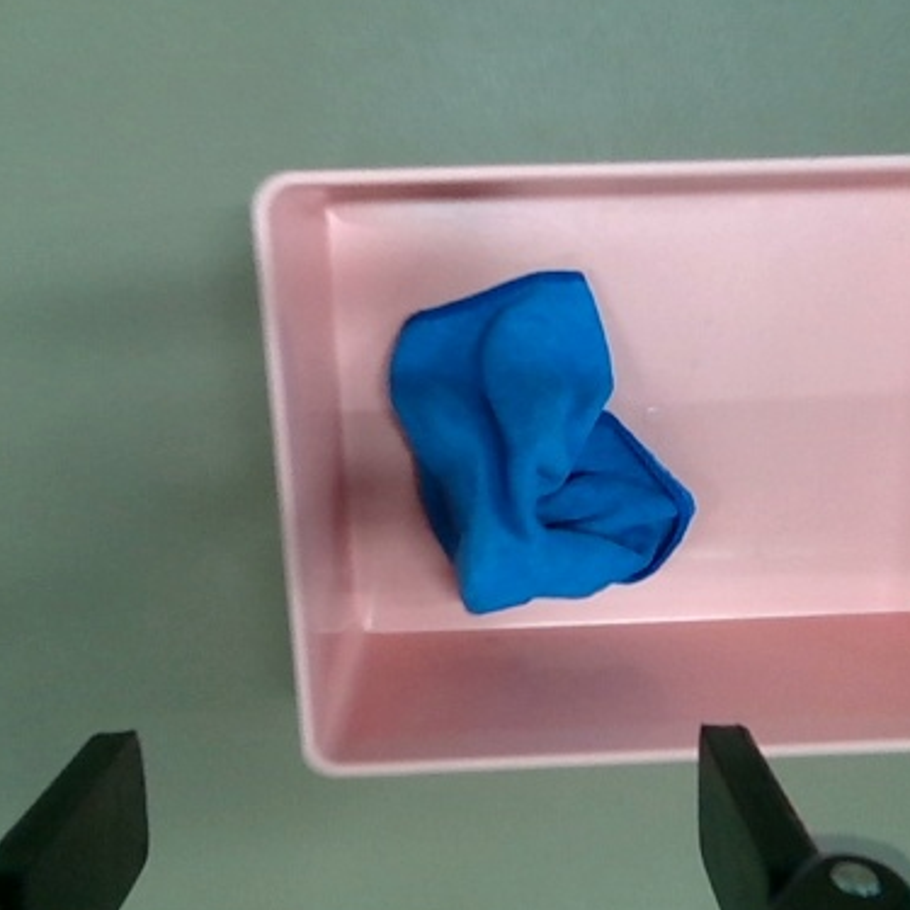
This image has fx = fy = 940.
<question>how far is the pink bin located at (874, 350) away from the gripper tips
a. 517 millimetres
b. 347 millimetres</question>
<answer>b.</answer>
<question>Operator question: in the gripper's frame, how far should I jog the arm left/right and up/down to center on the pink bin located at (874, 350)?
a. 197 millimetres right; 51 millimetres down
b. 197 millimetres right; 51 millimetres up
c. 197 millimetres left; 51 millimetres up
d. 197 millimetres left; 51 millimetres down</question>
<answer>b.</answer>
